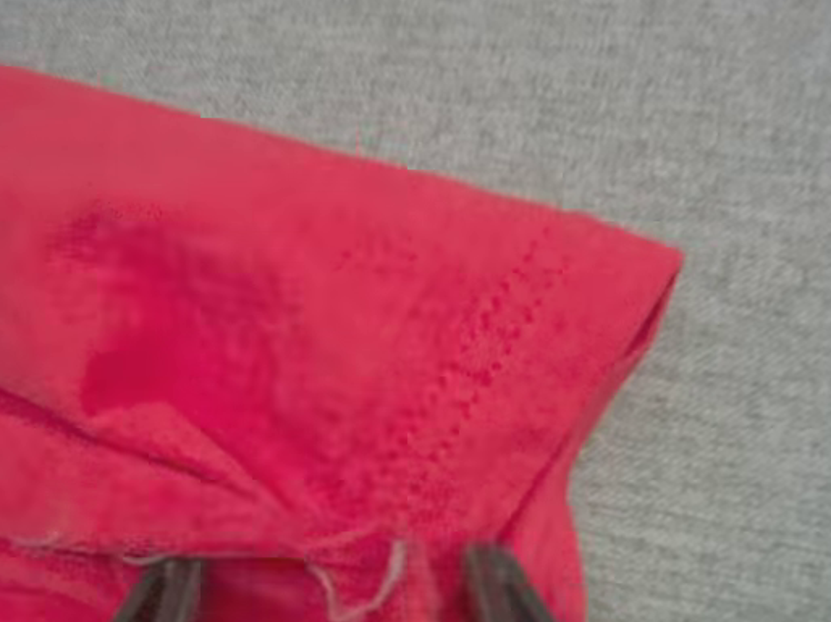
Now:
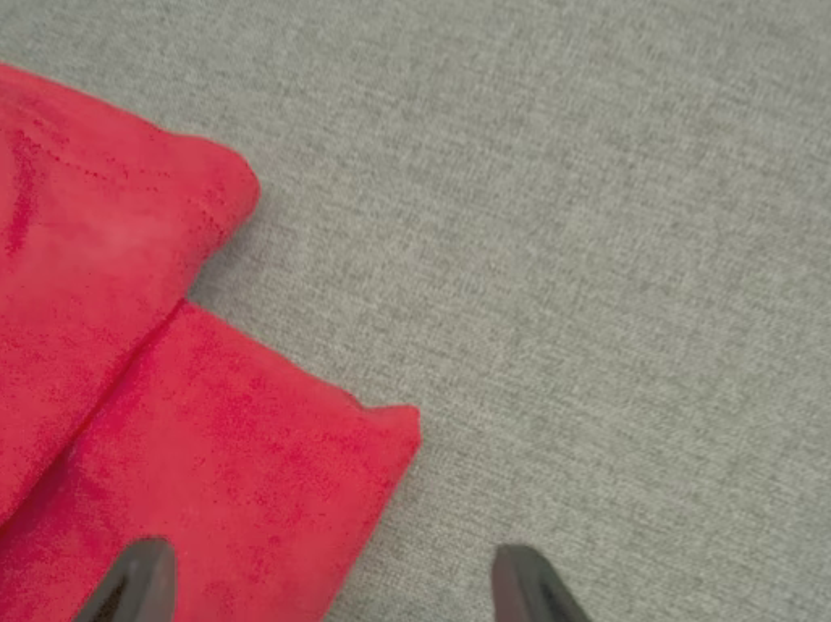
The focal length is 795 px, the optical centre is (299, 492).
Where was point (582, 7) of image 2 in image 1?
out of view
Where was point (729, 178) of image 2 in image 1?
out of view
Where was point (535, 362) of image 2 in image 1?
out of view
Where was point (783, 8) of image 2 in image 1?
out of view
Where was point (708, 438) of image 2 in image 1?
out of view
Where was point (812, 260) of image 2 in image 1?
out of view
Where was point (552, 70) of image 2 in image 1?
out of view
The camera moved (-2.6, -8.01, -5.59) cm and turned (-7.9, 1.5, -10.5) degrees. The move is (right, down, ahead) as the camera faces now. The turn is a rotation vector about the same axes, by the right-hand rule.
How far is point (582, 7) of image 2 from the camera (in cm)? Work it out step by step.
Match in image 1: out of view, so can't triangulate
Depth ≈ 19.4 cm
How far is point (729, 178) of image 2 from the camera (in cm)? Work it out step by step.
Match in image 1: out of view, so can't triangulate
Depth ≈ 18.3 cm
